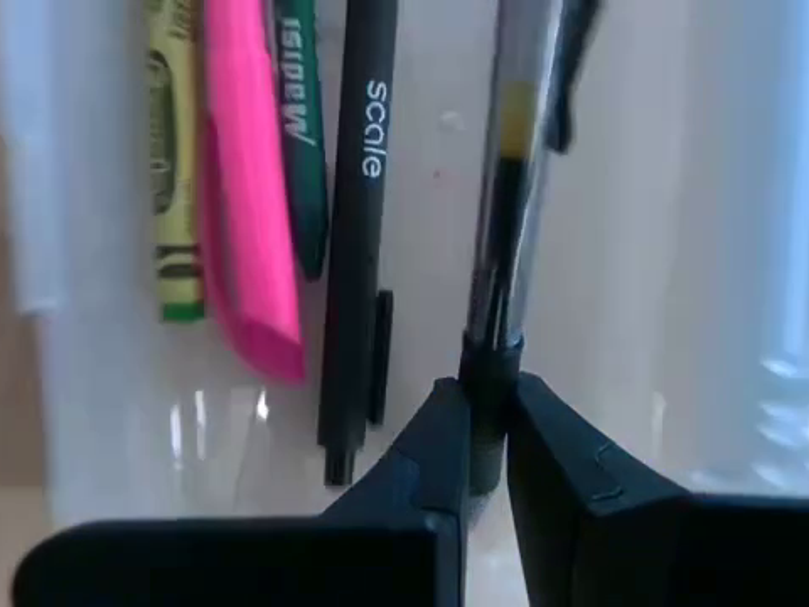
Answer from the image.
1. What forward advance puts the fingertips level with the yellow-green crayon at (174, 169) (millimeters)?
Around 6 mm to go.
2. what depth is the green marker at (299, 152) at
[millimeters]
I'd say 103 mm.
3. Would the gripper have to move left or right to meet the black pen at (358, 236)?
Looks like left.
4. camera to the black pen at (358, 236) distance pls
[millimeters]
Roughly 106 mm.
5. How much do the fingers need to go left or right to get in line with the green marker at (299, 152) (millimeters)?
Roughly 35 mm to the left for the green marker at (299, 152).
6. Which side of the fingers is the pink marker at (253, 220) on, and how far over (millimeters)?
Around 42 mm to the left.
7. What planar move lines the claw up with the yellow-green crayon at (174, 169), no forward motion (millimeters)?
It needs 57 mm to the left and 44 mm up.
